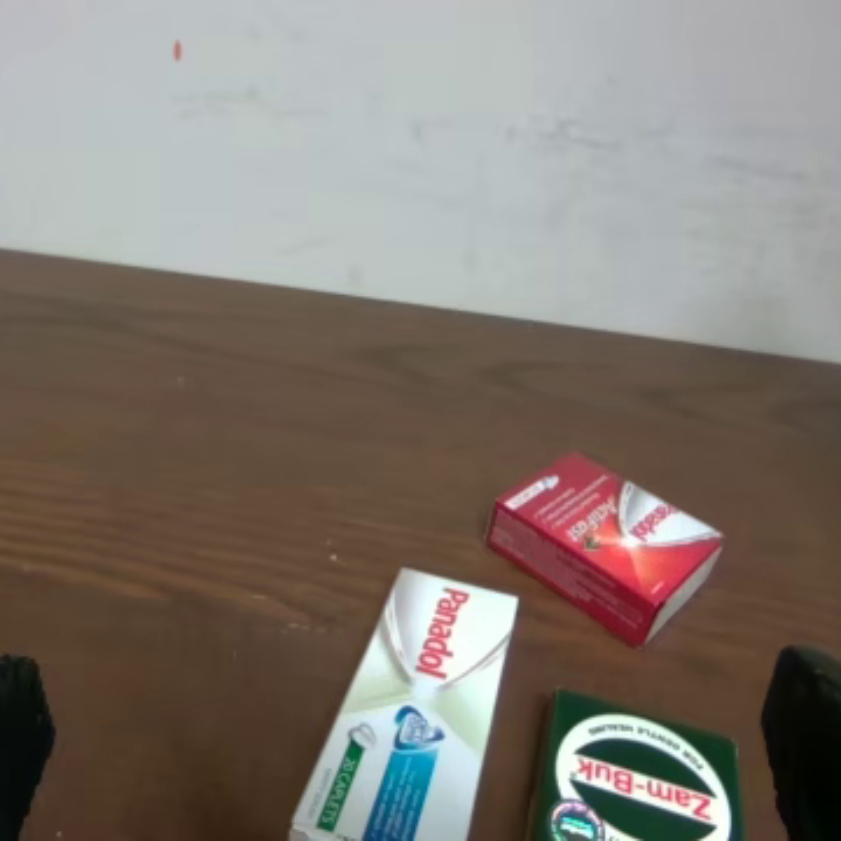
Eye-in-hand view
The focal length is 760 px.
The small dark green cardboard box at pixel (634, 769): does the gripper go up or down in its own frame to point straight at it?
down
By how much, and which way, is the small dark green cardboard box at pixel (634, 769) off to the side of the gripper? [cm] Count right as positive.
+8.2
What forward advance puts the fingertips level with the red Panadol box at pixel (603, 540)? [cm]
21.2
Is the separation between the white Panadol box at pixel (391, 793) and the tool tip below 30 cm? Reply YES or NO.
YES
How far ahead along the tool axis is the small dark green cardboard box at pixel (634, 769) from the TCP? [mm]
103
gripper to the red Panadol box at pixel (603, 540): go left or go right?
right
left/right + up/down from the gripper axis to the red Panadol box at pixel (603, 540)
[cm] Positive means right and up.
(+9.7, -12.5)
